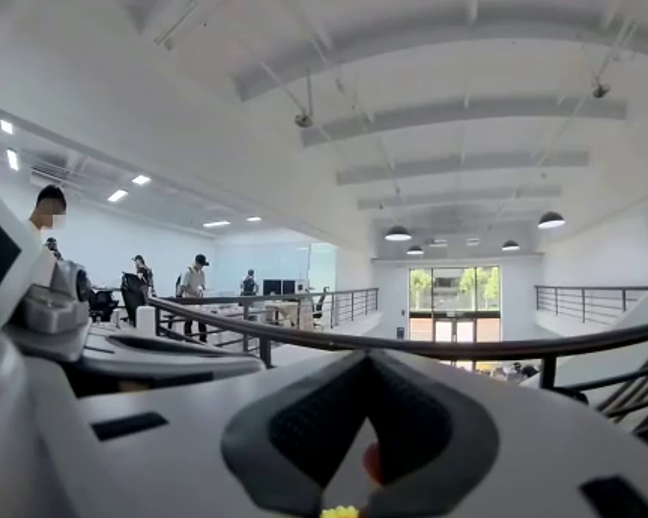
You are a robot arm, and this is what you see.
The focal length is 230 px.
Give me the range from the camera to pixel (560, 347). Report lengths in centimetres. The camera is 59cm from pixel (560, 347).
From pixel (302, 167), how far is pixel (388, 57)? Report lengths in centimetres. Around 241cm, point to point.
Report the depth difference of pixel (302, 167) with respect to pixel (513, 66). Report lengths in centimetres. About 249cm.
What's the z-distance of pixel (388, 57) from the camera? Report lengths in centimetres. I'd estimate 195cm.
